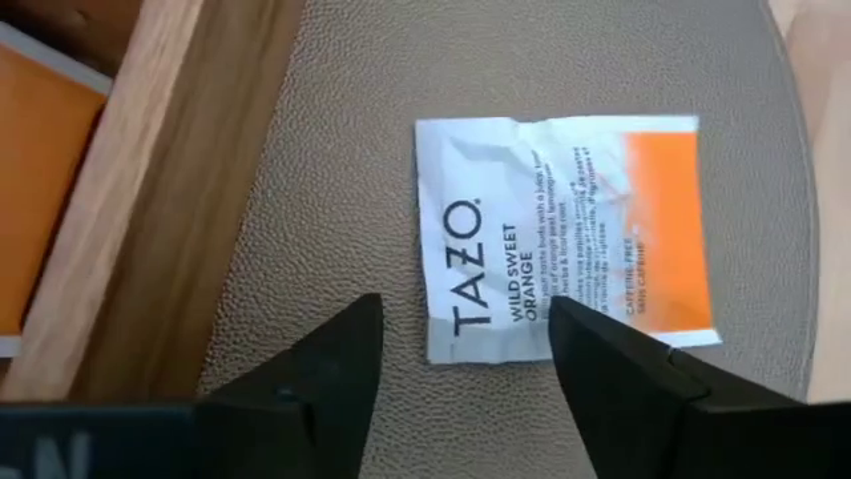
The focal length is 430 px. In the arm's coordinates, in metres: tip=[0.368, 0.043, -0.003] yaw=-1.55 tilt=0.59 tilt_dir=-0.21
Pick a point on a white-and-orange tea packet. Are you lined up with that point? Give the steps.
White-and-orange tea packet: pixel (565, 232)
Going straight down, the gripper lands at: (468, 318)
Offset right in the image ≈ 0.026 m
Offset up in the image ≈ 0.022 m
Image right, in the arm's axes = (cos(yaw), sin(yaw)) = (cos(-1.55), sin(-1.55)) = (0.021, -1.000)
Image up, in the arm's axes = (-sin(yaw), cos(yaw)) = (1.000, 0.021)
Move = offset right × image right + offset up × image up = 0.026 × (0.021, -1.000) + 0.022 × (1.000, 0.021) = (0.023, -0.026) m
Goal = tip + move = (0.368, 0.043) + (0.023, -0.026) = (0.391, 0.017) m
Length of the move = √(0.023² + (-0.026)²) = 0.035 m
Lined up (within 0.02 m)? 0.035 ≥ 0.02, so no
